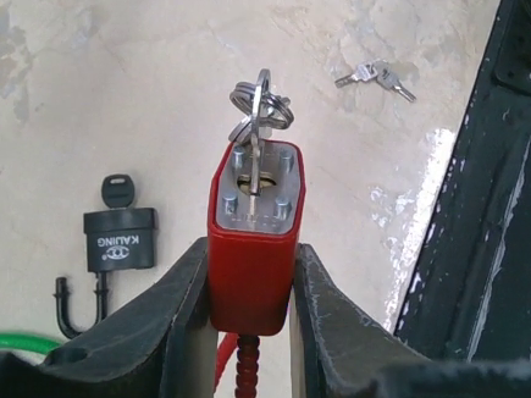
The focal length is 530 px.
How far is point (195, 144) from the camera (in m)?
0.464
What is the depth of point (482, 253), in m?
0.454
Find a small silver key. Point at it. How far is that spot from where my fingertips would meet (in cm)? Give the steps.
Where the fingertips would meet: at (255, 252), depth ≈ 14.8 cm
Small silver key: at (388, 81), depth ≈ 49.1 cm
Forward = object depth − fingertip depth = 49.1 − 14.8 = 34.3 cm
Right of the fingertips ≈ 10.6 cm
Down from the fingertips ≈ -10.3 cm
Distance = √(forward² + right² + down²) = √(34.3² + 10.6² + (-10.3)²) = 37.3 cm
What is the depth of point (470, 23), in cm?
51.6
